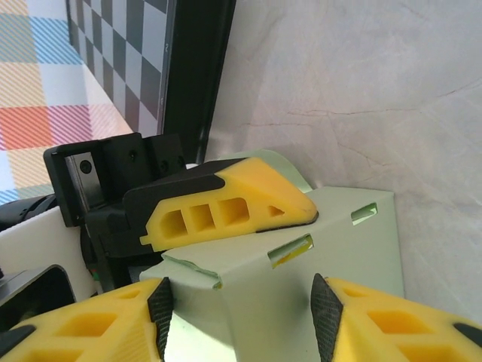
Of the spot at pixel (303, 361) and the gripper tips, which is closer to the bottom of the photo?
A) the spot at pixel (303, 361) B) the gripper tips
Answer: A)
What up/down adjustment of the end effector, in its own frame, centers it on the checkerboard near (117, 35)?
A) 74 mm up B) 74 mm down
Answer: A)
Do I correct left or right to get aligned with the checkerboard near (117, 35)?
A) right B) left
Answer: B)
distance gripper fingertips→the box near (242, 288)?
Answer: 10 mm
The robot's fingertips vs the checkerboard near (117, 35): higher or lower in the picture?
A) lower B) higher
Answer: A)
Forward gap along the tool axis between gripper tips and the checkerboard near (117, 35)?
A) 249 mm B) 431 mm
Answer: A)
